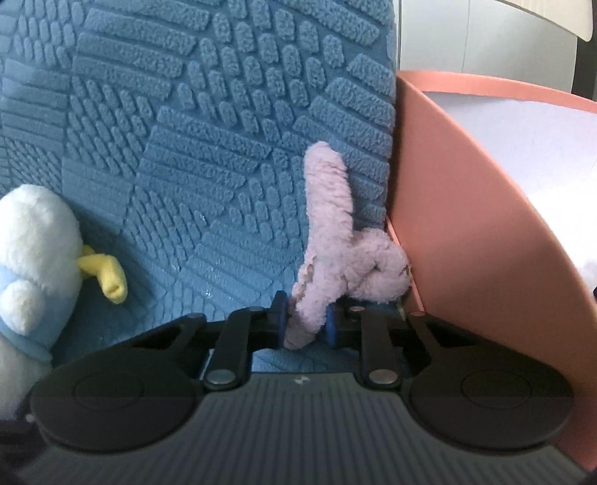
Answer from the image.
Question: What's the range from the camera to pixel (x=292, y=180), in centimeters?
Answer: 12.8

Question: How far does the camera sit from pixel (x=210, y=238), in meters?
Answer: 0.155

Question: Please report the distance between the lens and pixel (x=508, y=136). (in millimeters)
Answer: 150

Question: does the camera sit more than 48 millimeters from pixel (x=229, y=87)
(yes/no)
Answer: Yes

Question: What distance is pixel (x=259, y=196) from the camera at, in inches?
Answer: 5.3

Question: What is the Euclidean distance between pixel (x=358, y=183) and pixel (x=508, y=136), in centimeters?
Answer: 13.7

